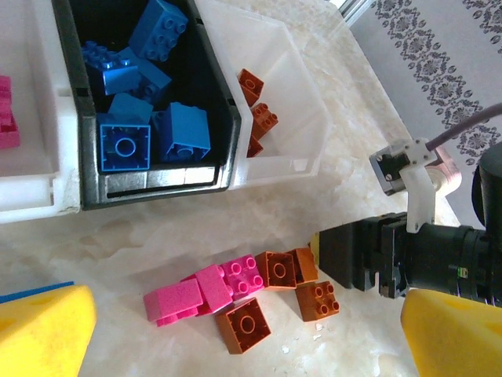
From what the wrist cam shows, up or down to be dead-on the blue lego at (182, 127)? Up.
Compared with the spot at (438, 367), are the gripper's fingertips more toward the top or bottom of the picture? Top.
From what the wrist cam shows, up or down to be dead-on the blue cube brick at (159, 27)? Up.
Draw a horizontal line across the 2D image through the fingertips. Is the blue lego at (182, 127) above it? Yes.
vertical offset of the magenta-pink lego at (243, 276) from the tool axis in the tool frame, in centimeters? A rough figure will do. Down: 11 cm.
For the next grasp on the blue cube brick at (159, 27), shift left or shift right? Left.
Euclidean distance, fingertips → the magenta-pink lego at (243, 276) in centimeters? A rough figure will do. Approx. 17 cm.
